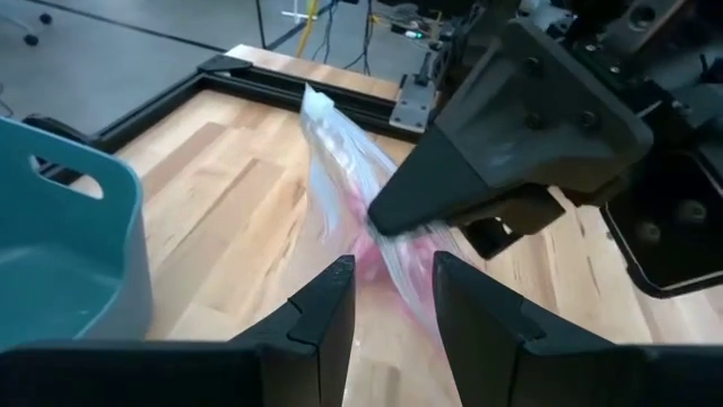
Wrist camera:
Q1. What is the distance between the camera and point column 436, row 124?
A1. Roughly 12 centimeters from the viewpoint.

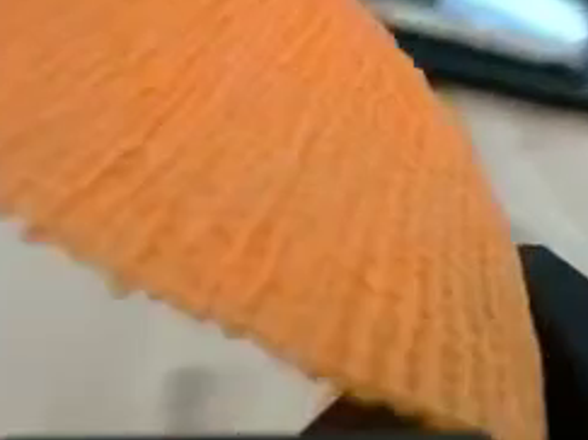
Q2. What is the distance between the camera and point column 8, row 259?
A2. Roughly 35 centimeters from the viewpoint.

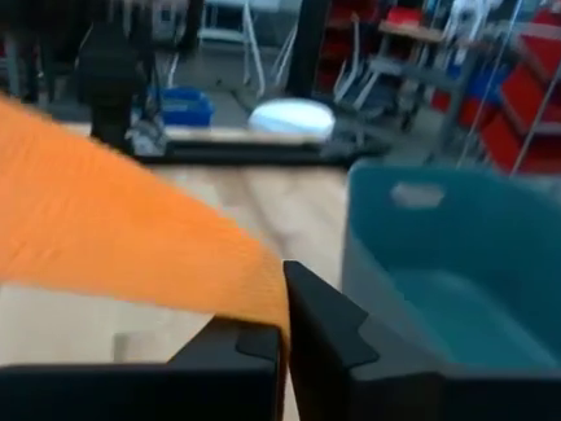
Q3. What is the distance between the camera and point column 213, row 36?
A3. Roughly 438 centimeters from the viewpoint.

